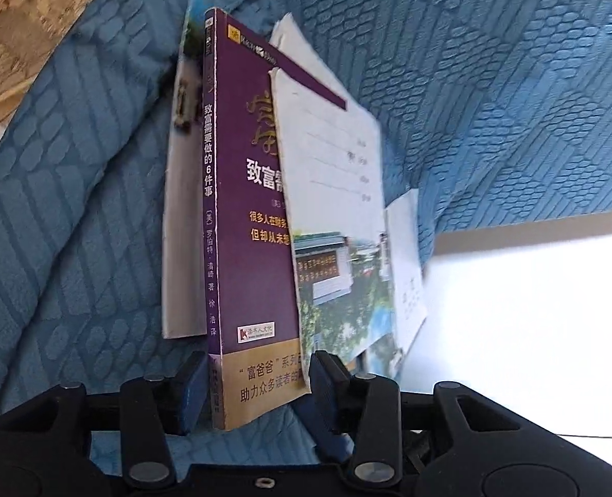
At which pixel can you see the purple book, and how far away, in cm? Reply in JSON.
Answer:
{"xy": [245, 232], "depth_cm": 16.7}

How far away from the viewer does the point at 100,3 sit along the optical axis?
0.450 ft

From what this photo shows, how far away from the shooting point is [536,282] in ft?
1.521

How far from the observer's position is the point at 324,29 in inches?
10.92

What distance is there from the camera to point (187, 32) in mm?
181

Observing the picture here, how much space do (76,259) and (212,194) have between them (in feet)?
0.206

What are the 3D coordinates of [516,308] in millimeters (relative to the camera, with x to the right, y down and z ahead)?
(289, 77, 464)

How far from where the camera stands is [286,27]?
0.840 feet

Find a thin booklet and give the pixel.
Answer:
(338, 232)

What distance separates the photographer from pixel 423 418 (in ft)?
0.300

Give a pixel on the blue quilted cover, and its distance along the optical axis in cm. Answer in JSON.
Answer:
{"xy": [60, 232], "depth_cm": 13.0}

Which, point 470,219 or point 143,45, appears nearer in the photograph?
point 143,45

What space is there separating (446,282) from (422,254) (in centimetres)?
10.1

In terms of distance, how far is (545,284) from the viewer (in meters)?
0.454

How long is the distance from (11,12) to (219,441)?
226mm

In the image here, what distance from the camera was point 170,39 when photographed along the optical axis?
17.5 cm

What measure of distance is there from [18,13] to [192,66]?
3.88 inches

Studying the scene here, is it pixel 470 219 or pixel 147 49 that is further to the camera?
pixel 470 219

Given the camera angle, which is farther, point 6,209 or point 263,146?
point 263,146

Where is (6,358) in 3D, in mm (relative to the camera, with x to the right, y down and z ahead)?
(-110, 40, 106)
